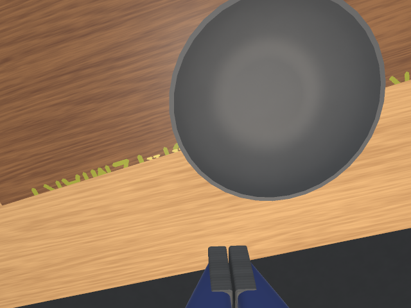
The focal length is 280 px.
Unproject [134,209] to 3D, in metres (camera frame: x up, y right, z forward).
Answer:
(-0.049, -0.062, 0.246)

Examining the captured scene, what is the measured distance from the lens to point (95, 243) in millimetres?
258

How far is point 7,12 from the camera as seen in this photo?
7.49 inches

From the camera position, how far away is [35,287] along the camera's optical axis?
0.28m

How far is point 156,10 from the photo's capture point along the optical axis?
0.628 feet

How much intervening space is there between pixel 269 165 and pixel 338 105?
66 millimetres

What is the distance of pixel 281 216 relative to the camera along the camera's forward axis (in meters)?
0.25

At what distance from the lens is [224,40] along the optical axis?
18.6 cm

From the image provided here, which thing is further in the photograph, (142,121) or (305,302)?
(305,302)

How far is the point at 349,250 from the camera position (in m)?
1.24

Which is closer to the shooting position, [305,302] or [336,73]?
[336,73]

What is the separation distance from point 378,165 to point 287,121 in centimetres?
9.1

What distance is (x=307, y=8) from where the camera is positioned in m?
0.17

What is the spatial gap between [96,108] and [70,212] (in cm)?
9.9

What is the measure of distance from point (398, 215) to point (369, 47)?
0.535 feet

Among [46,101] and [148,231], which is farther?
[148,231]

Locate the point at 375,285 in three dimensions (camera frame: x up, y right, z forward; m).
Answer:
(-0.611, 0.791, 1.310)
